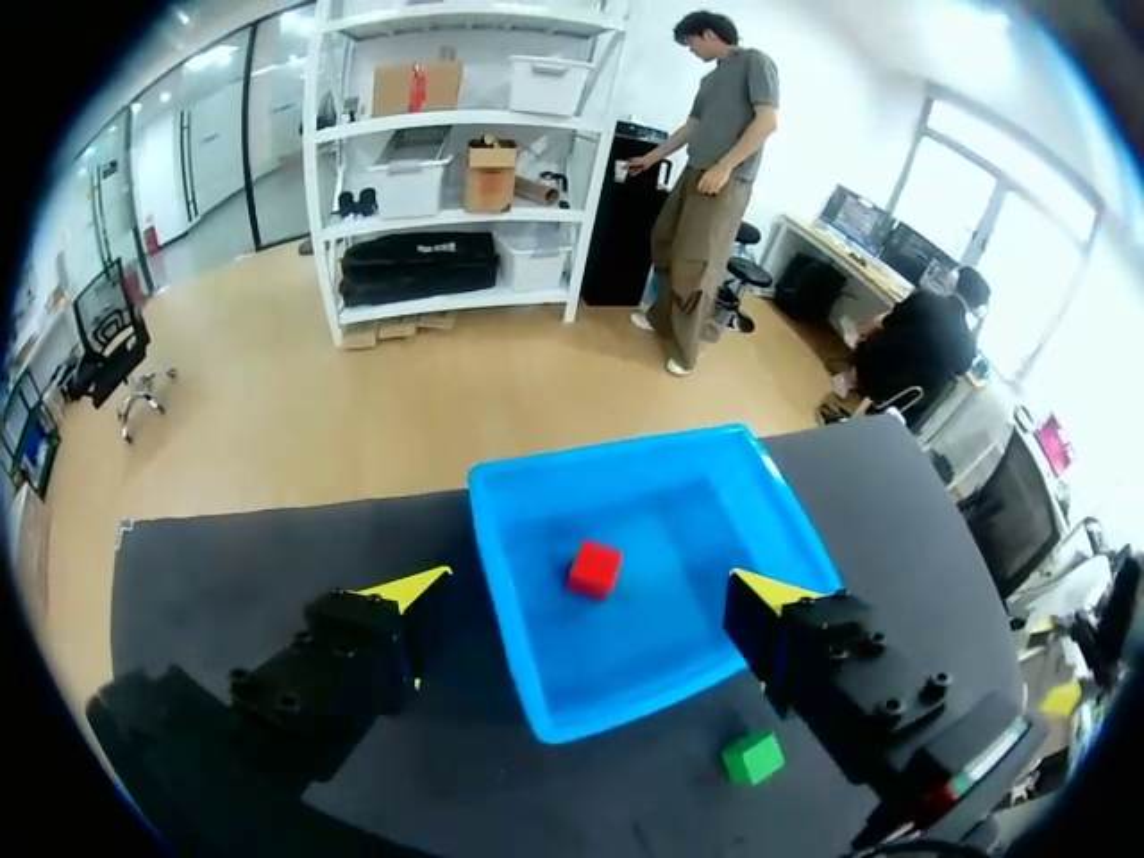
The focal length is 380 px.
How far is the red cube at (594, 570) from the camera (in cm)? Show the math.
Real size ≈ 3.3 cm
Edges: (570, 563), (618, 578)
Size in pixels = √((618 − 570)² + (578 − 563)²) = 50 px
Depth = focal length × real size / size in pixels = 380 × 3.3 / 50 = 25.1 cm
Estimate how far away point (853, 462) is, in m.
0.41
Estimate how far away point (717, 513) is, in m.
0.32
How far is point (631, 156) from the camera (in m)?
1.37
